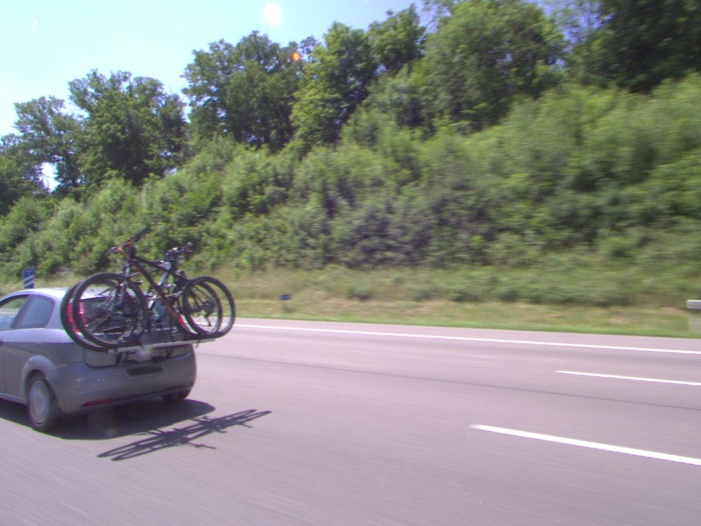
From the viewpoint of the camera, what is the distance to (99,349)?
4.54 m

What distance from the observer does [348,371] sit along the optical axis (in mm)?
8424

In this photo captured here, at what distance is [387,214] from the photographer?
25.7 meters

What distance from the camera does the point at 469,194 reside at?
23628mm

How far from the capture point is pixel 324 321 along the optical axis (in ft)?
65.7

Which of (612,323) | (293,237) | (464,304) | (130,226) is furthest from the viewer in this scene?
(130,226)

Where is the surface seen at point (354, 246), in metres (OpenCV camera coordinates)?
(0.25, -0.86, 26.34)

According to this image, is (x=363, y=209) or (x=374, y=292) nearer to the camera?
(x=374, y=292)

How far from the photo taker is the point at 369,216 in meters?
26.2

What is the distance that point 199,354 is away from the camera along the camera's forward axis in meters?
4.30

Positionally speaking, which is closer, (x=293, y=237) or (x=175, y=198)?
(x=293, y=237)

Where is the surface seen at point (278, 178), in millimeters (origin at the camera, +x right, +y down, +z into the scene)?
(-5147, -5911, 35856)

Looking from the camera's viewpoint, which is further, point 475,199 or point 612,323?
point 475,199

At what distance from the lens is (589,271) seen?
59.9ft

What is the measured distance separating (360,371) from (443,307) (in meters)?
11.9

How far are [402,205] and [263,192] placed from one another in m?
14.2

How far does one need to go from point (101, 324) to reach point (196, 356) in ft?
4.68

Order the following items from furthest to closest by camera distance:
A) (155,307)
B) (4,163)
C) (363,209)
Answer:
(4,163) → (363,209) → (155,307)

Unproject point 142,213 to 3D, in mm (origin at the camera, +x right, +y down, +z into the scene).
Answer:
(-16610, -3811, 40153)

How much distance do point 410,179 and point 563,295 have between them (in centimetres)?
1254

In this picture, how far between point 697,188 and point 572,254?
5.19 m

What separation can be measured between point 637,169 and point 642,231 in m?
3.70

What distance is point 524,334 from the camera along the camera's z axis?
1408 cm
